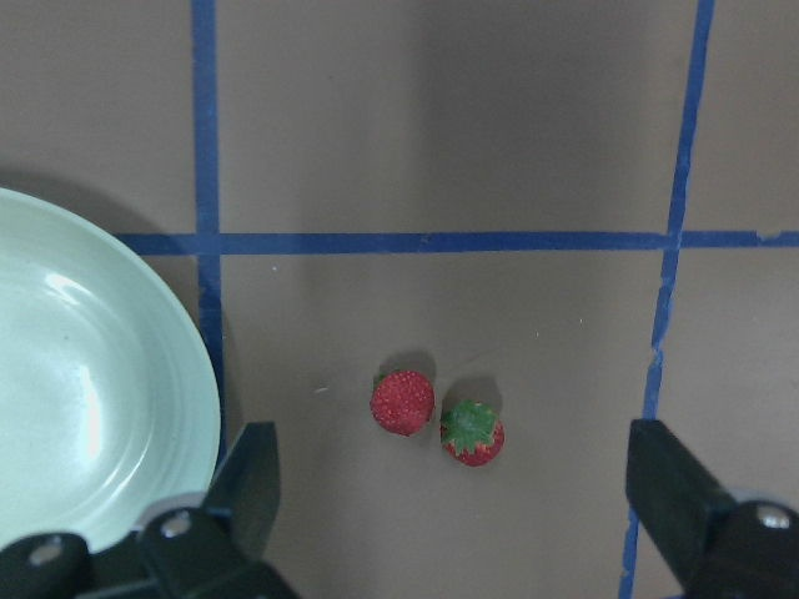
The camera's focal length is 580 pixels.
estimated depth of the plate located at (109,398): 26.1 centimetres
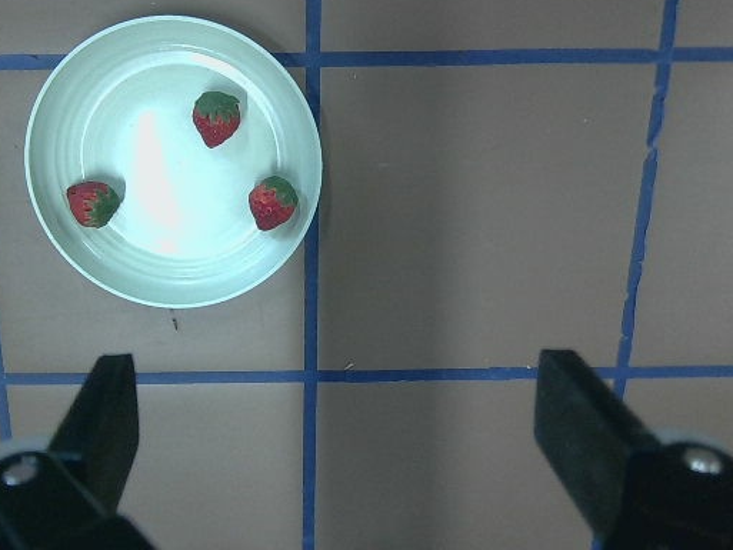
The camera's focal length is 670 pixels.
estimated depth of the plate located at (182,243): 48.1 centimetres
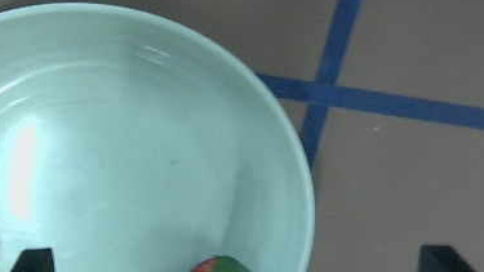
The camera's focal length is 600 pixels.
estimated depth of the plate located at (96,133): 26.2 centimetres
